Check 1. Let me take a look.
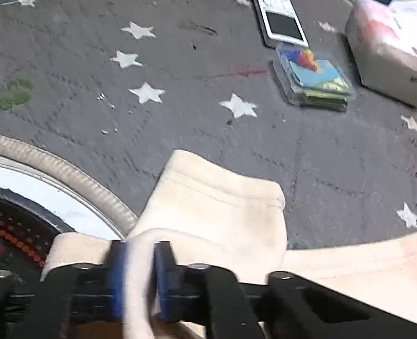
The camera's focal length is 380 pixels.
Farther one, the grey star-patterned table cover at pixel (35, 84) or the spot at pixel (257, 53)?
spot at pixel (257, 53)

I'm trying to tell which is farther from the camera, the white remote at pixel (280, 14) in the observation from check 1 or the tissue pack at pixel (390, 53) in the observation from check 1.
white remote

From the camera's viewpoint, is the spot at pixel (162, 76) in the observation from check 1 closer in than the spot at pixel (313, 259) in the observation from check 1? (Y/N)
N

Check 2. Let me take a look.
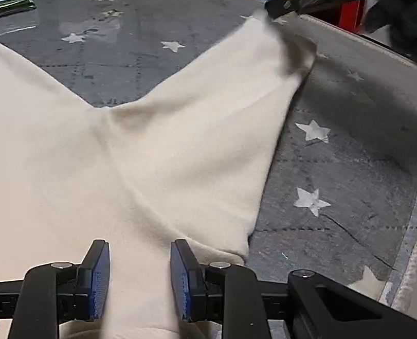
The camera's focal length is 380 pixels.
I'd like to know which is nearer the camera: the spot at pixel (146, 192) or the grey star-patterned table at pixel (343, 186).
spot at pixel (146, 192)

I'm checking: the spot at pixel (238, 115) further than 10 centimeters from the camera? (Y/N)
Y

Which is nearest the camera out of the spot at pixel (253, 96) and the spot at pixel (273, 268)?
spot at pixel (273, 268)

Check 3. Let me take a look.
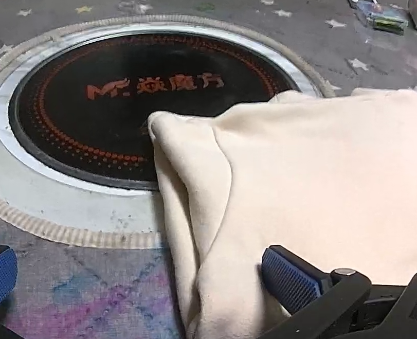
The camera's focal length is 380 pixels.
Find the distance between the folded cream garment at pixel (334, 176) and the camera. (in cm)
20.9

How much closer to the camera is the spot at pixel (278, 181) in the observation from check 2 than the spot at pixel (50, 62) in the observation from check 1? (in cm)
5.3

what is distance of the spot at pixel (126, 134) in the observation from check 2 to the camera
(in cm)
21.7

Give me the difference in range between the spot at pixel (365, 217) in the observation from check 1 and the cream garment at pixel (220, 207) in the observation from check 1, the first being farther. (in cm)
3.9

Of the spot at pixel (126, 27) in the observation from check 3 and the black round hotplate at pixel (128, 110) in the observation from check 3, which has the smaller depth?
black round hotplate at pixel (128, 110) in the observation from check 3

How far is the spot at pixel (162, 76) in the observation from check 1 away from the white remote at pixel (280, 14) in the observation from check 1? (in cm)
18.7

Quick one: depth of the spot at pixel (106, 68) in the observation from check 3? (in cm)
32.2

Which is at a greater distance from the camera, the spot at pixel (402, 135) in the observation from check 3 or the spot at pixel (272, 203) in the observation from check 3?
spot at pixel (402, 135) in the observation from check 3

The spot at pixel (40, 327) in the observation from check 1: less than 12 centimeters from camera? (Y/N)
Y

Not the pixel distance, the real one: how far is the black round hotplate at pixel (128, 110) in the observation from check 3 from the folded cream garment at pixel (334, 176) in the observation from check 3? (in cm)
15.5

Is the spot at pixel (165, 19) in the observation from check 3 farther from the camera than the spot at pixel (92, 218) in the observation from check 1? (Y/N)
Y

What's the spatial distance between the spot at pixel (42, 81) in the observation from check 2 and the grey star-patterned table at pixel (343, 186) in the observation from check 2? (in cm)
22.1

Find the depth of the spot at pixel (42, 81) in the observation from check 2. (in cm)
25.7

